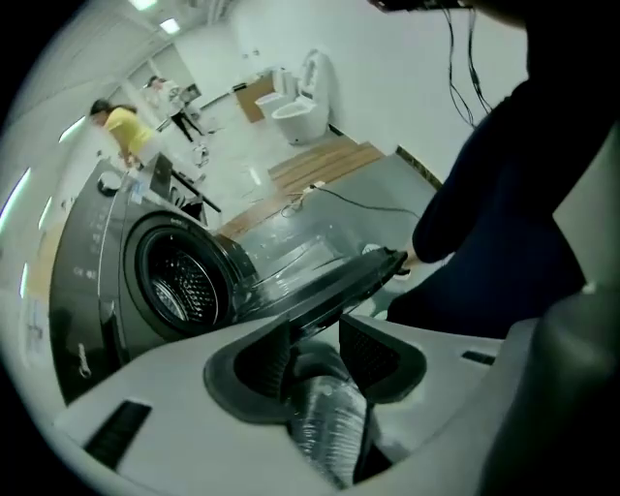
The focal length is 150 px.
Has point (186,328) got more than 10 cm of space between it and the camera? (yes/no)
Yes.
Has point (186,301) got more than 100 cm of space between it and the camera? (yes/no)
No.
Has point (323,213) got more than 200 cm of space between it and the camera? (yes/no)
No.
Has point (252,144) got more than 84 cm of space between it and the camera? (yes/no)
Yes.
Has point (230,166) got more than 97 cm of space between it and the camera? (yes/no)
Yes.
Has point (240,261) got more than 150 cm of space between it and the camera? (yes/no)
No.
